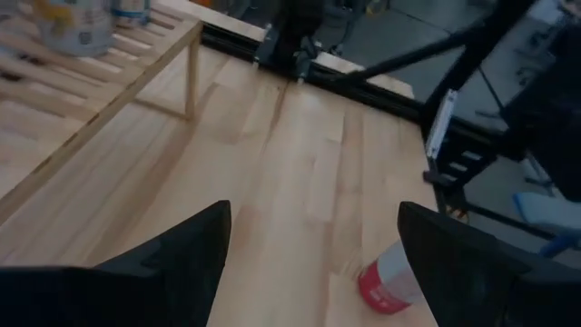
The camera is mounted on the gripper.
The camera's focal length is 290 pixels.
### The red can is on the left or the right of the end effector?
right

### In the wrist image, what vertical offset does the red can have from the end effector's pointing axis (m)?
down by 0.193 metres

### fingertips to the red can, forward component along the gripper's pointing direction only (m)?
approximately 0.170 metres

